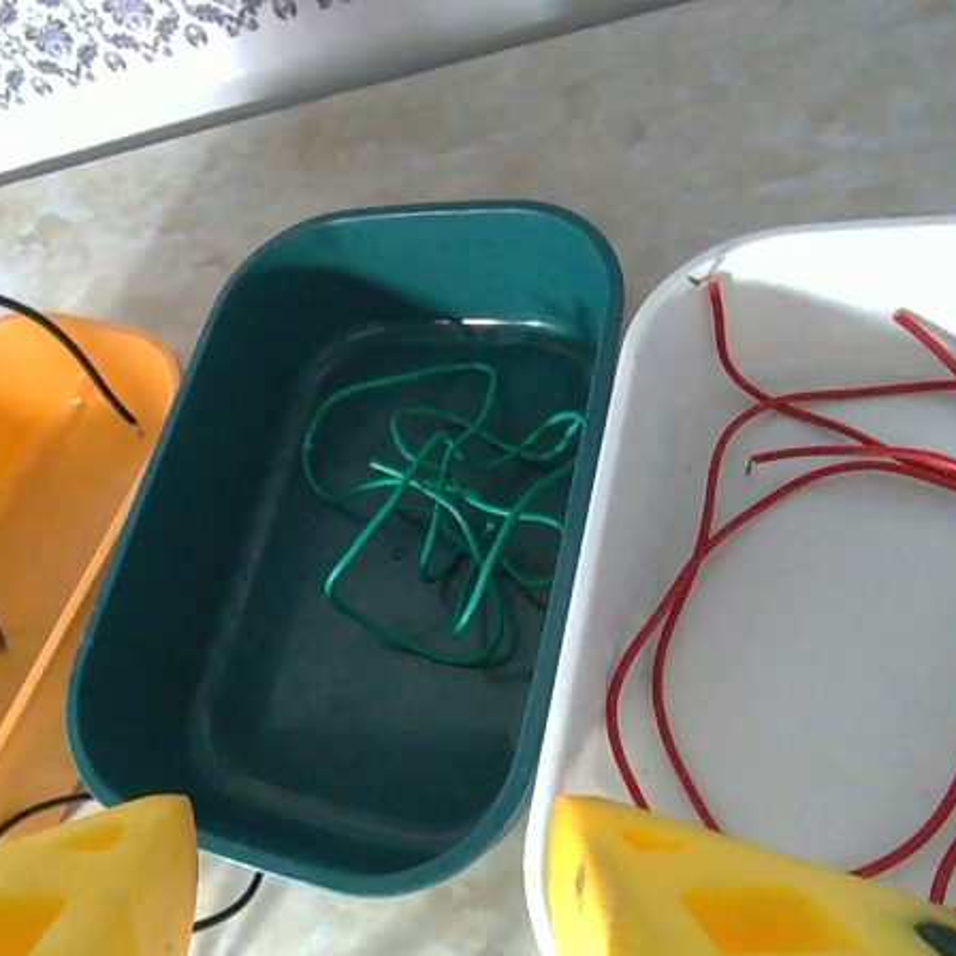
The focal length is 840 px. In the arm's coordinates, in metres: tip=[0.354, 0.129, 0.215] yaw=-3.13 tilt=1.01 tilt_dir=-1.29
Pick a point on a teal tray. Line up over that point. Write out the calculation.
Teal tray: at (340, 762)
Going straight down, the gripper lands at: (622, 927)
Gap right in the picture ≈ -0.092 m
Gap up in the picture ≈ 0.058 m
Picture right, in the arm's axes = (cos(yaw), sin(yaw)) = (cos(-3.13), sin(-3.13)) = (-1.000, -0.012)
Picture up, in the arm's axes = (-sin(yaw), cos(yaw)) = (0.012, -1.000)
Move = gap right × picture right + gap up × picture up = -0.092 × (-1.000, -0.012) + 0.058 × (0.012, -1.000) = (0.093, -0.057) m
Target = tip + move = (0.354, 0.129) + (0.093, -0.057) = (0.447, 0.072) m
Length of the move = √(0.093² + (-0.057)²) = 0.109 m
Lined up already (within 0.02 m)? 0.109 ≥ 0.02, so no
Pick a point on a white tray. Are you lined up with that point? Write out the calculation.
White tray: at (829, 666)
Going straight down, the gripper lands at: (622, 927)
Gap right in the picture ≈ 0.075 m
Gap up in the picture ≈ 0.071 m
Picture right, in the arm's axes = (cos(yaw), sin(yaw)) = (cos(-3.13), sin(-3.13)) = (-1.000, -0.012)
Picture up, in the arm's axes = (-sin(yaw), cos(yaw)) = (0.012, -1.000)
Move = gap right × picture right + gap up × picture up = 0.075 × (-1.000, -0.012) + 0.071 × (0.012, -1.000) = (-0.074, -0.072) m
Target = tip + move = (0.354, 0.129) + (-0.074, -0.072) = (0.280, 0.057) m
Length of the move = √((-0.074)² + (-0.072)²) = 0.103 m
Lined up (within 0.02 m)? 0.103 ≥ 0.02, so no
